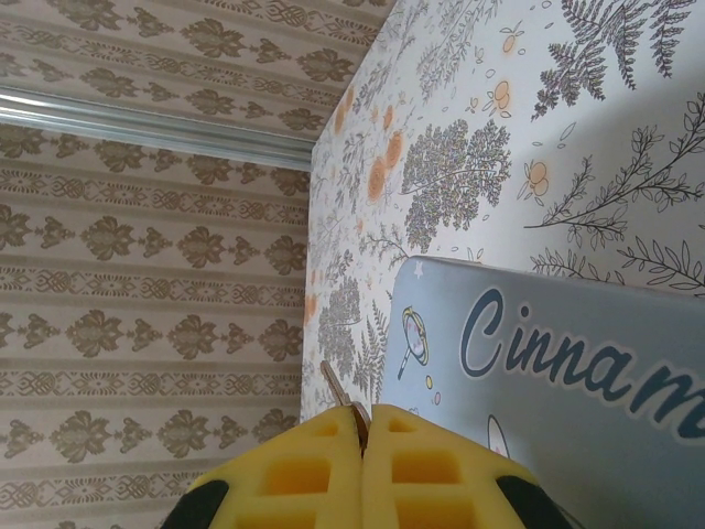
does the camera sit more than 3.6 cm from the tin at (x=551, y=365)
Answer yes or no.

yes

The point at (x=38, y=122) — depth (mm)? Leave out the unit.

631

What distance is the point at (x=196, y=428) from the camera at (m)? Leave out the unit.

0.642

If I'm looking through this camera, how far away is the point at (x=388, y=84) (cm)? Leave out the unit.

38.9

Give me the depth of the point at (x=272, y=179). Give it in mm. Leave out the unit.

747

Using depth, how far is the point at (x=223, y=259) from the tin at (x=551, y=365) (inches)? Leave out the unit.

26.0

